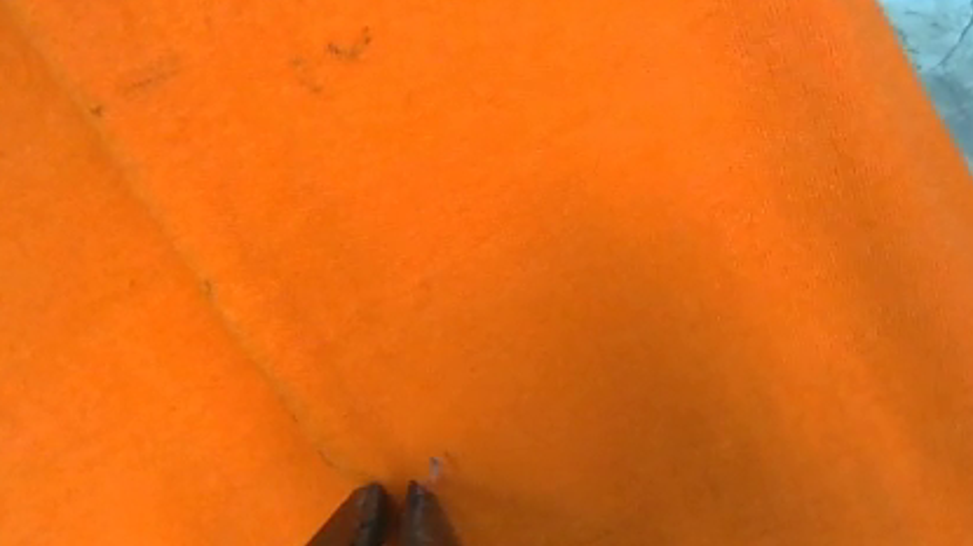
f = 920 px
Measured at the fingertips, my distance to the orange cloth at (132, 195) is 63 mm.
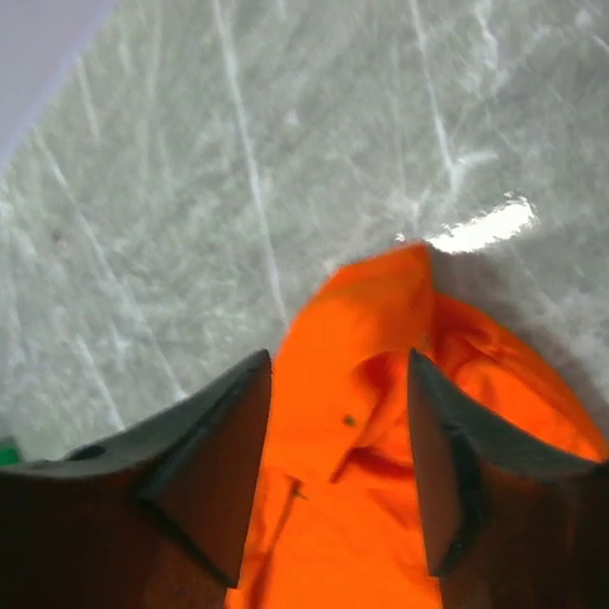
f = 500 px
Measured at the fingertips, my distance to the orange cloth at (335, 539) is 209 mm.
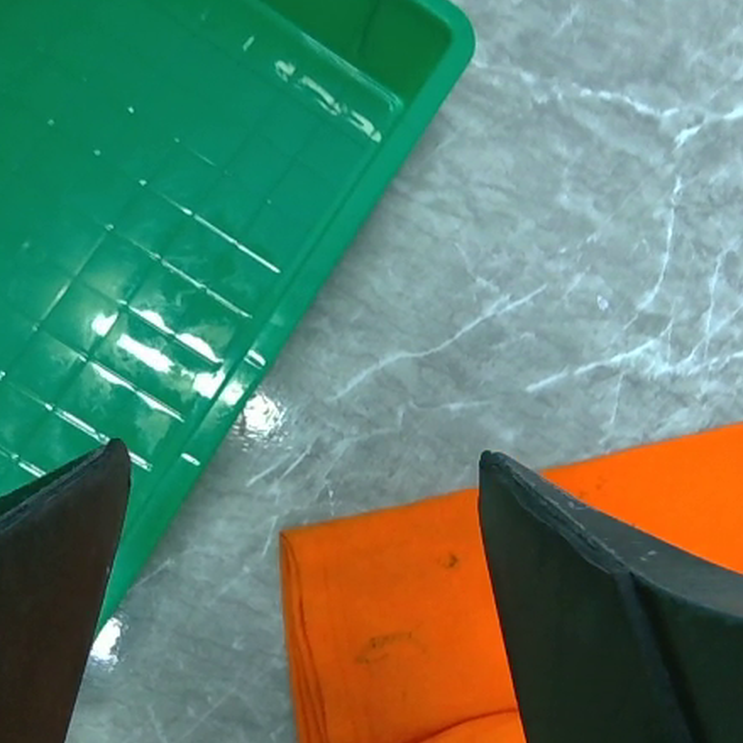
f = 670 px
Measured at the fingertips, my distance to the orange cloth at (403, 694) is 206 mm.
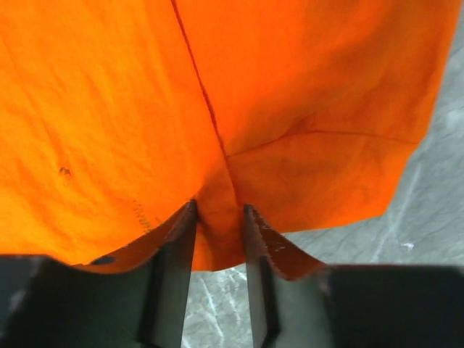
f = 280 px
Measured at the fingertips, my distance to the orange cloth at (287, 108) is 61 mm.
